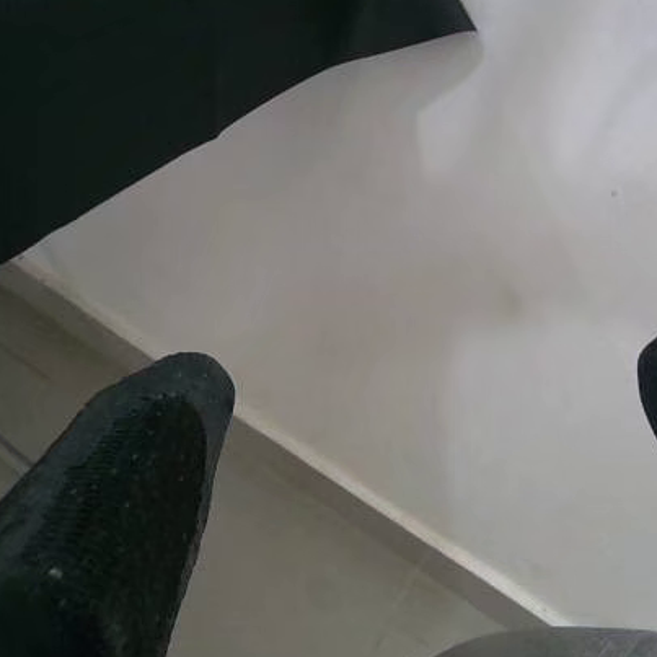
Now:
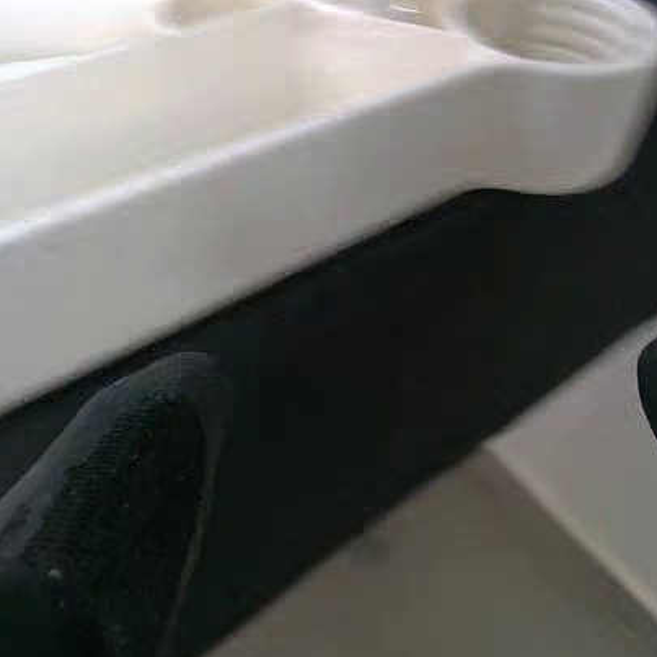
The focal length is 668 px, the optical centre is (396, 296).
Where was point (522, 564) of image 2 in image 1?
[260, 449]
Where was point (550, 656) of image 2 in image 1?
[293, 523]
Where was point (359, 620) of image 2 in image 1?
hidden
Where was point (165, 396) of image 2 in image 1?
on the gripper
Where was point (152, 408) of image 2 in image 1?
on the gripper
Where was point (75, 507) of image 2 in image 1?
on the gripper
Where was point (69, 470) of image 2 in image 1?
on the gripper
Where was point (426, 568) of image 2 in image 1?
hidden
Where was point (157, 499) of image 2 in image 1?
on the gripper
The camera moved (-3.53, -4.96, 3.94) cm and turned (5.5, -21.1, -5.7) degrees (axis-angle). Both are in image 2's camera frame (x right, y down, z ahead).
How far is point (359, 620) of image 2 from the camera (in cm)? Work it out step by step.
In image 1: hidden, so can't triangulate
Estimated depth: about 79.1 cm
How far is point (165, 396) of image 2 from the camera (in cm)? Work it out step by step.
In image 1: it moves with the camera, so can't triangulate
Estimated depth: about 8.1 cm
